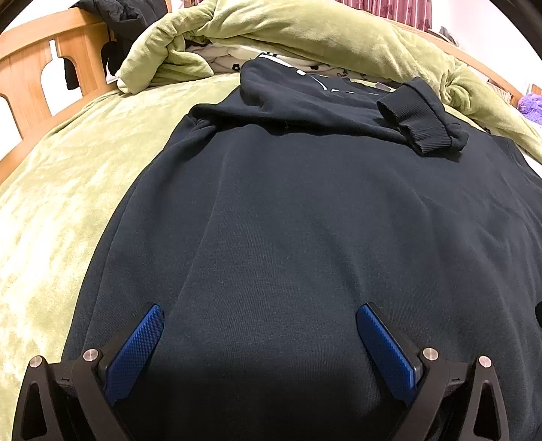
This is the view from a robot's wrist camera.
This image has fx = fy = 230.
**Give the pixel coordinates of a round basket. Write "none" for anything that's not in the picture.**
none

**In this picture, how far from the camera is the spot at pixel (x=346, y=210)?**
13.6 cm.

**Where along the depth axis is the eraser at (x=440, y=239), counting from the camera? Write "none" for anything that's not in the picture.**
none

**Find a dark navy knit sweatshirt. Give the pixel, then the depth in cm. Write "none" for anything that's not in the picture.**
(x=302, y=222), 12.7 cm

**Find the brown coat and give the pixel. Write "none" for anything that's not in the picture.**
none

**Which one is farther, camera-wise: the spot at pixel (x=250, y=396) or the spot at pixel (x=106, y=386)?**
The spot at pixel (x=250, y=396).

